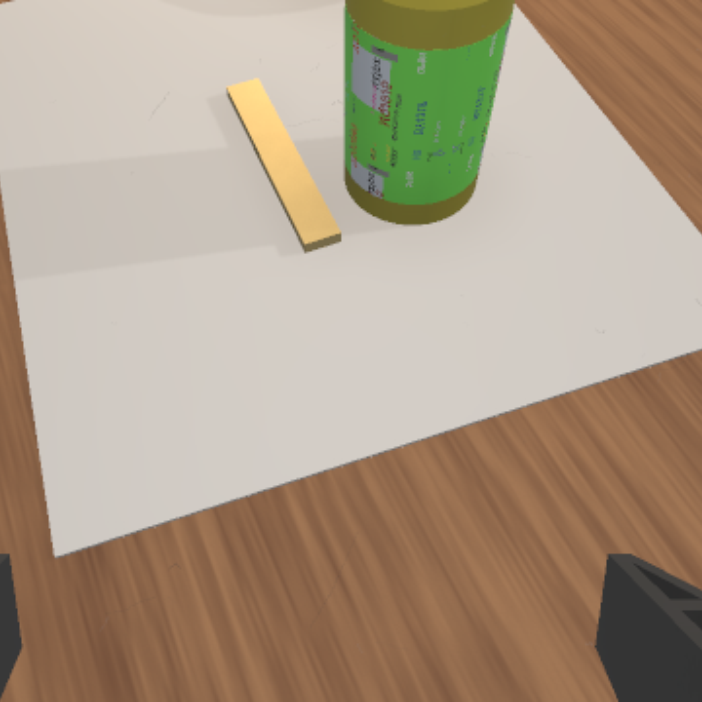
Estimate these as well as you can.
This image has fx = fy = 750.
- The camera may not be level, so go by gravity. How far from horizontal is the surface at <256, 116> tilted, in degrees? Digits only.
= 1
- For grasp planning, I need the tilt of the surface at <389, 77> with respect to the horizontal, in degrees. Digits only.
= 90
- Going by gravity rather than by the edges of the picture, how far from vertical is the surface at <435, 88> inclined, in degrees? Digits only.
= 0
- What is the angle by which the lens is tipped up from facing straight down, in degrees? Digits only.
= 32
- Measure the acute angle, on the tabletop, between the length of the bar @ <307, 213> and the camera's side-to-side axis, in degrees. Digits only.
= 67
